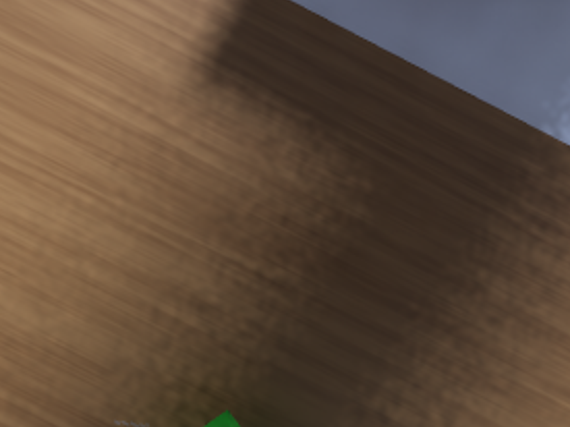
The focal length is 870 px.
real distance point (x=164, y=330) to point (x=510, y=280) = 78 mm
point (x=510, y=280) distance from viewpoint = 201 mm
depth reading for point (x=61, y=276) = 189 mm
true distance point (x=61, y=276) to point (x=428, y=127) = 87 mm
